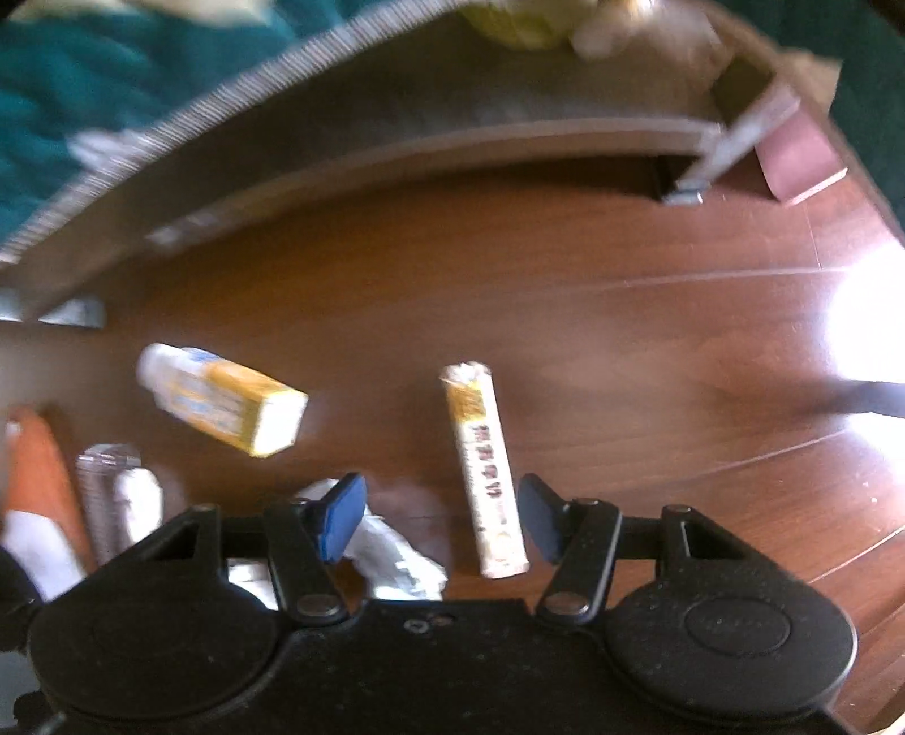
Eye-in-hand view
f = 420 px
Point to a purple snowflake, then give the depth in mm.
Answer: Can't see any purple snowflake.
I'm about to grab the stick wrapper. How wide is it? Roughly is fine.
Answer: About 31 mm.
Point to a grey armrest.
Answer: No grey armrest in this image.
